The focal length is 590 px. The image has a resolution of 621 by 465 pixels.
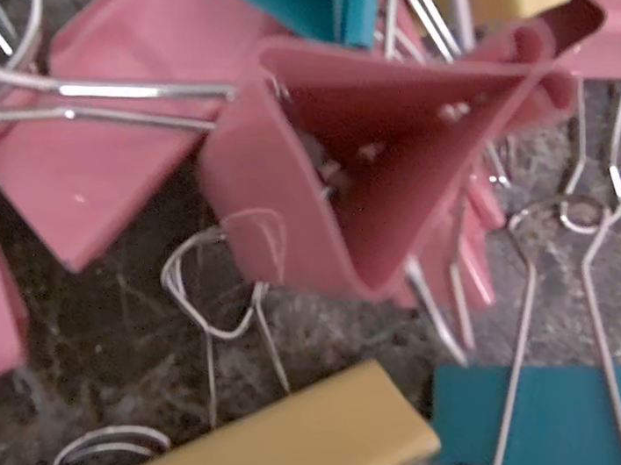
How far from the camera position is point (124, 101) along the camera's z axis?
0.253 ft

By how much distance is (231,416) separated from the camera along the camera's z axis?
11.3cm

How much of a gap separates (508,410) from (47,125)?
8.9 centimetres

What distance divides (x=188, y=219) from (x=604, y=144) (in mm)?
101

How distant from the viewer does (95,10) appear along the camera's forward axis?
3.14 inches

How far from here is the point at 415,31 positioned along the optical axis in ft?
0.350

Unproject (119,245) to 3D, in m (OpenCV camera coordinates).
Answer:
(-0.032, 0.002, 0.097)

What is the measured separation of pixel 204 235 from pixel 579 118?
0.089m

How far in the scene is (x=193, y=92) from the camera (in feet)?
0.252

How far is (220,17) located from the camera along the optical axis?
0.079 m

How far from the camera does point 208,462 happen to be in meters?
0.101

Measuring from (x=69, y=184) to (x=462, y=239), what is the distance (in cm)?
6.4

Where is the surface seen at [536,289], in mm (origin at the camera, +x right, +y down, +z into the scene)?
(51, 11, 143)

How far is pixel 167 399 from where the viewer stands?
0.106 meters

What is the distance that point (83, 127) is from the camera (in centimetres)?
7.6

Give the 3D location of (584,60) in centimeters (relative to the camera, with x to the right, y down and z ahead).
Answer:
(5.3, -3.2, 11.9)
